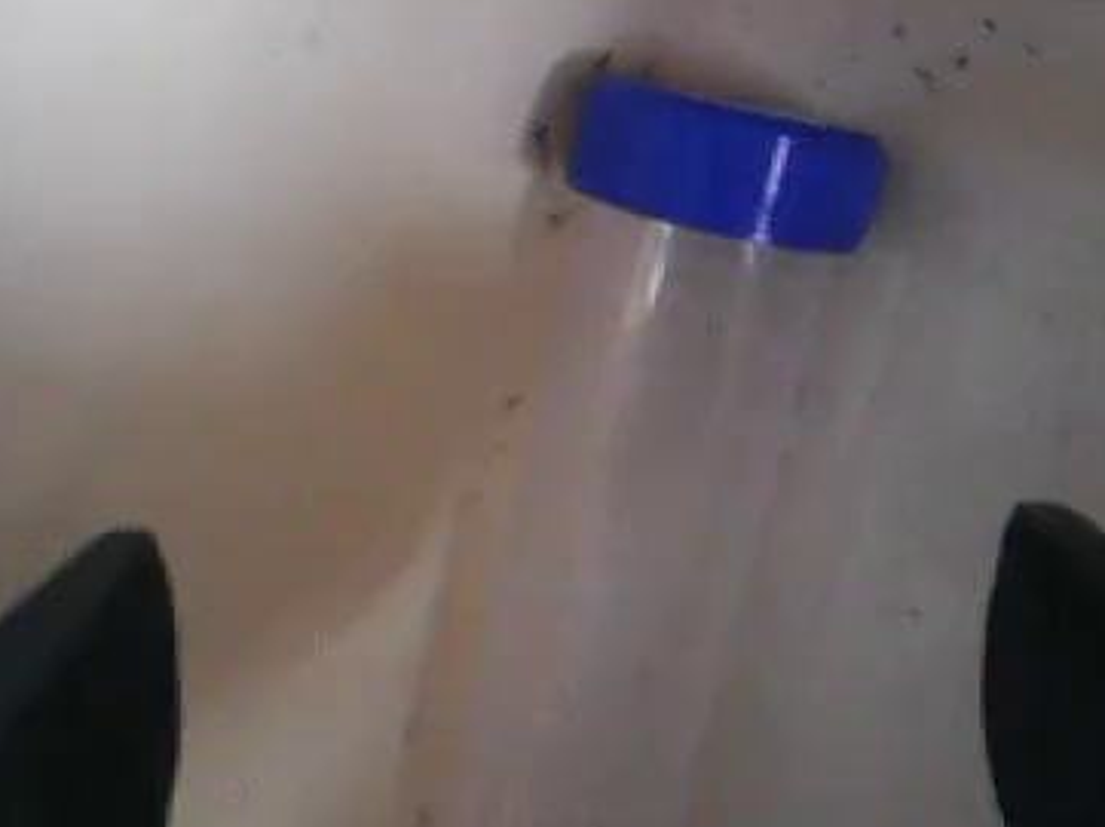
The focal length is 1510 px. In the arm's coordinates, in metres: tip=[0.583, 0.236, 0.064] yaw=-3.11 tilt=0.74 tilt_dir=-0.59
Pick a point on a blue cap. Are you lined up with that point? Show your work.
Blue cap: pixel (742, 173)
Where the gripper would land if lowered vertically: (899, 553)
Gap right in the picture ~ -0.010 m
Gap up in the picture ~ 0.041 m
Picture right, in the arm's axes = (cos(yaw), sin(yaw)) = (cos(-3.11), sin(-3.11)) = (-1.000, -0.032)
Picture up, in the arm's axes = (-sin(yaw), cos(yaw)) = (0.032, -1.000)
Move = gap right * picture right + gap up * picture up = -0.010 * (-1.000, -0.032) + 0.041 * (0.032, -1.000) = (0.011, -0.041) m
Goal = tip + move = (0.583, 0.236) + (0.011, -0.041) = (0.594, 0.195) m
Length of the move = sqrt(0.011**2 + (-0.041)**2) = 0.042 m
Lined up (within 0.02 m)? 0.042 >= 0.02, so no
